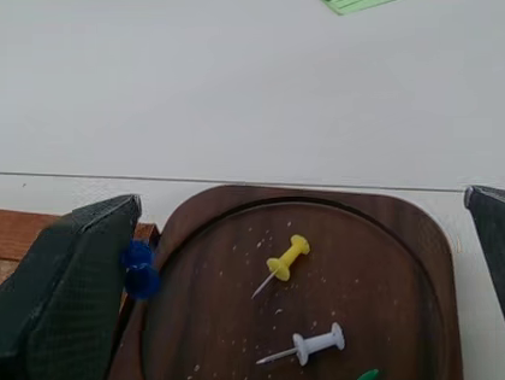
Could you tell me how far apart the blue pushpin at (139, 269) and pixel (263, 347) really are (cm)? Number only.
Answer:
5.1
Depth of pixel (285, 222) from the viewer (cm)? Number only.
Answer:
15.9
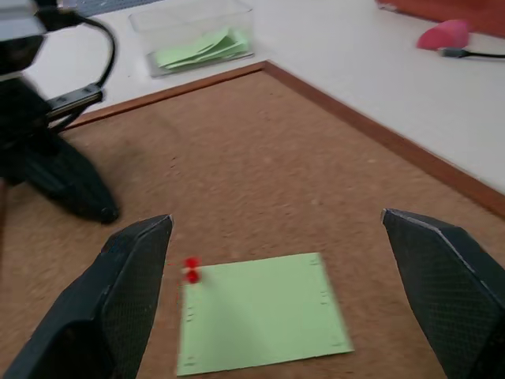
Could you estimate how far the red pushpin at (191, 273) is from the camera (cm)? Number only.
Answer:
15.7
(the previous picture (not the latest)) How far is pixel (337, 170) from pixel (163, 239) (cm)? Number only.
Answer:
7.2
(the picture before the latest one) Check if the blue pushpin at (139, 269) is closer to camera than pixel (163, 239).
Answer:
Yes.
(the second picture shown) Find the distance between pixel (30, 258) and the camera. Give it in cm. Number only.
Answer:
17.6
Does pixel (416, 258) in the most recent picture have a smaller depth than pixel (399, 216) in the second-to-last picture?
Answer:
Yes.
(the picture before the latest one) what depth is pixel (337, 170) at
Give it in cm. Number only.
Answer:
18.5
